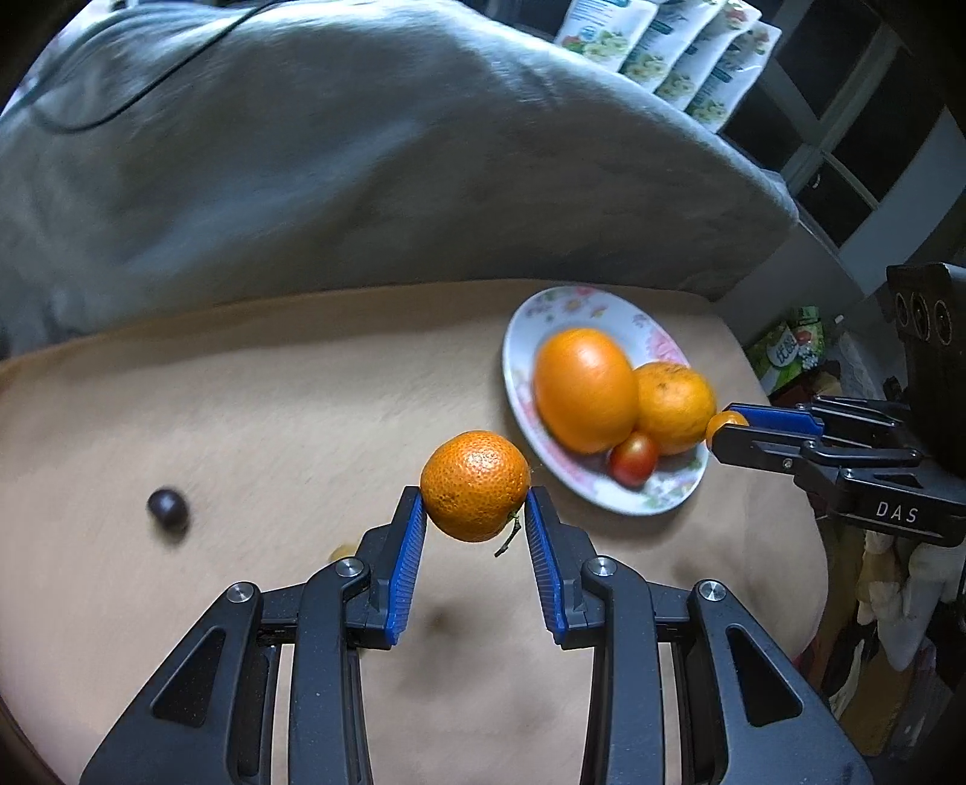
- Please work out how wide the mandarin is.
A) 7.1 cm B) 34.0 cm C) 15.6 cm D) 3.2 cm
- D) 3.2 cm
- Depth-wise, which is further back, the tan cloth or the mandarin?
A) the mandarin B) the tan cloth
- B) the tan cloth
